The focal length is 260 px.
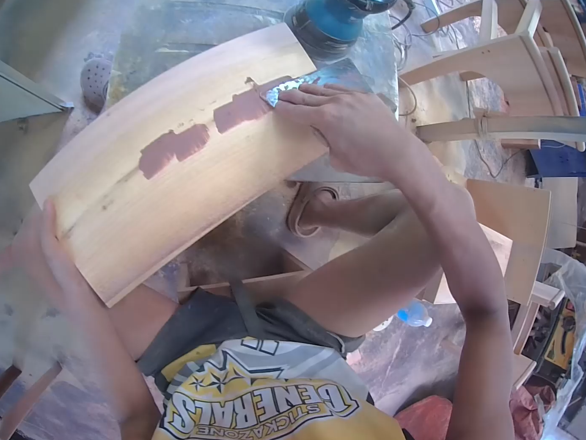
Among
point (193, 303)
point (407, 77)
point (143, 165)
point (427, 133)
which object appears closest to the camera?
point (143, 165)

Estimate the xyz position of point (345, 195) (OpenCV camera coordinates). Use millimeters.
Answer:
(159, -77, 786)

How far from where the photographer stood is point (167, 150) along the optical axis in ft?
0.865

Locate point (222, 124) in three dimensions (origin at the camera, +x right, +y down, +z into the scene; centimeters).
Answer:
(-8.2, -11.3, 28.4)

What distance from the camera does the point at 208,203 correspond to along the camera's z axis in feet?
0.953

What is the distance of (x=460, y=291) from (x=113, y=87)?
0.501 metres

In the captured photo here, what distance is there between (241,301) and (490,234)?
62.0 cm

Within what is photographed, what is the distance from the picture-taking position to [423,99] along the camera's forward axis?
0.870 meters

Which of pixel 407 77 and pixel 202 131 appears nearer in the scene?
pixel 202 131

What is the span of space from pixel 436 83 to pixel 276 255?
3.222 ft

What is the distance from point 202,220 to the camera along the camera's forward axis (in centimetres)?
29.0

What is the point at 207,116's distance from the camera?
27.5cm

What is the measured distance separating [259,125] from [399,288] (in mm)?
288

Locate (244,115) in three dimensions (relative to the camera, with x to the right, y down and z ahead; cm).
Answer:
(-5.7, -12.6, 29.2)

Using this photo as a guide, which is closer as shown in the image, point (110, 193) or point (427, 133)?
point (110, 193)

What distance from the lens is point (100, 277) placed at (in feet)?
0.803

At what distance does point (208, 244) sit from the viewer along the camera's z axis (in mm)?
670

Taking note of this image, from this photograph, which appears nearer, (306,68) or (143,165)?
(143,165)

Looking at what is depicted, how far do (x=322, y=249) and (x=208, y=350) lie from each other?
511mm

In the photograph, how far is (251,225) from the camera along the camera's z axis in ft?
2.316

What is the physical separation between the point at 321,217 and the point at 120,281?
0.464 metres

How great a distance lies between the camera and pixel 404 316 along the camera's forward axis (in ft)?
2.436

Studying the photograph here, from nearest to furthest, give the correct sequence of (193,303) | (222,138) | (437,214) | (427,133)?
(437,214) < (222,138) < (193,303) < (427,133)
